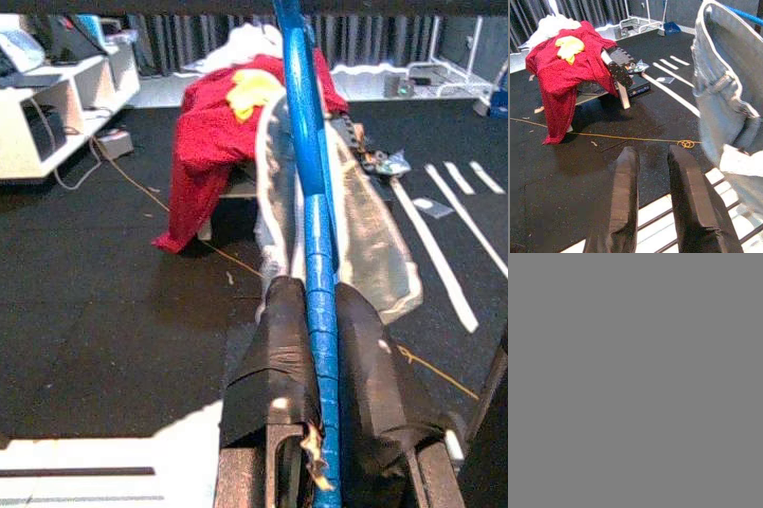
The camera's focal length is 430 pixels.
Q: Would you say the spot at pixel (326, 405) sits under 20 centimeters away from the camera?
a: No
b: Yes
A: b
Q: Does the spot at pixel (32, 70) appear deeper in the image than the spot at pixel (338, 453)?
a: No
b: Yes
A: b
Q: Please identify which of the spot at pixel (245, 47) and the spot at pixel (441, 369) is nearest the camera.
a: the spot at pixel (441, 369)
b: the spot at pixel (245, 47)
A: a
